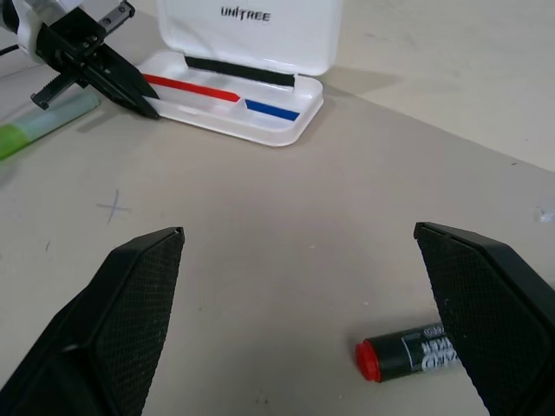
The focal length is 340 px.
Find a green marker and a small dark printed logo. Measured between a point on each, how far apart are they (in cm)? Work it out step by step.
Green marker: at (35, 125), depth: about 31.1 cm
Small dark printed logo: at (244, 15), depth: about 31.8 cm
Difference in the image plane: about 21.9 cm
Depth difference = 31.8 - 31.1 = 0.7 cm
Distance = sqrt(difference in the image plane^2 + depth difference^2) = sqrt(21.9^2 + 0.7^2) = 21.9 cm
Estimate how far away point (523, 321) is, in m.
0.060
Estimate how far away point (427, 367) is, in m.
0.160
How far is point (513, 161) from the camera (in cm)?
26.3
